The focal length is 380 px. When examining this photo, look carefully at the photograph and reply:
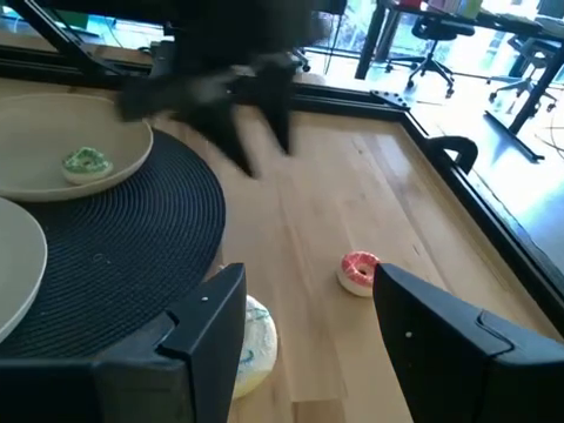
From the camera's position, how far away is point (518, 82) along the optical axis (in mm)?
3571

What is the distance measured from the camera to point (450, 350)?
0.225ft

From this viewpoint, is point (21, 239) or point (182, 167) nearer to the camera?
point (21, 239)

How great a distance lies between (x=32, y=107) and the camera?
447mm

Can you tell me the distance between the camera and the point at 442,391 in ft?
0.236

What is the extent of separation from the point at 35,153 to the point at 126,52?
0.349 meters

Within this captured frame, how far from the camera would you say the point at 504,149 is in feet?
9.730

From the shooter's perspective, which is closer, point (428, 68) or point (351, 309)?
point (351, 309)

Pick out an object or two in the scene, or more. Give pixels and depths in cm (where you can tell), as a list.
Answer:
- cream donut (253,335)
- small pink donut (358,270): 35.8 cm

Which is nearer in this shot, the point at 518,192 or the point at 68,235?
the point at 68,235

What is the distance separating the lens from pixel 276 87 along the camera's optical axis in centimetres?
31.0

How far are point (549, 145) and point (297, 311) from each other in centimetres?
364.5

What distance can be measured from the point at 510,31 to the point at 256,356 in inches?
113.03

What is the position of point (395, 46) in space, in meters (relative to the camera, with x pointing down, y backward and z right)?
(-1.526, -3.529, 1.047)

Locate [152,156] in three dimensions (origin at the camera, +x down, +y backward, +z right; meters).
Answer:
(-0.065, -0.456, -0.155)

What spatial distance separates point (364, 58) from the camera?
290.4 cm

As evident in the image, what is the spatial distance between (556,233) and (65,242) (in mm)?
2559

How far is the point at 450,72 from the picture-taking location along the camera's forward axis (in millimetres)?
3648
